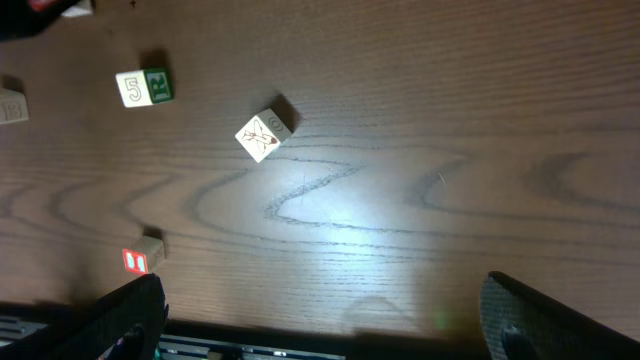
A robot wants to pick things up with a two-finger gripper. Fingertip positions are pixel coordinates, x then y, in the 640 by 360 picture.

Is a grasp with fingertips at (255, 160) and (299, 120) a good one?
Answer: Yes

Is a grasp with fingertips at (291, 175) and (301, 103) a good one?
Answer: No

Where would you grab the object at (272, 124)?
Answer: [[268, 101], [271, 161]]

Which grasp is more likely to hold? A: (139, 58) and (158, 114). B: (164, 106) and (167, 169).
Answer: A

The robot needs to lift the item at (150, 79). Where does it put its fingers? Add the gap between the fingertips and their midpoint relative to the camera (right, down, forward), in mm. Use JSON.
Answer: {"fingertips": [[142, 49], [162, 120]], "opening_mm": 64, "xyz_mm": [-152, -86, 299]}

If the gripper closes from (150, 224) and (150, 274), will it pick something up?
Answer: Yes

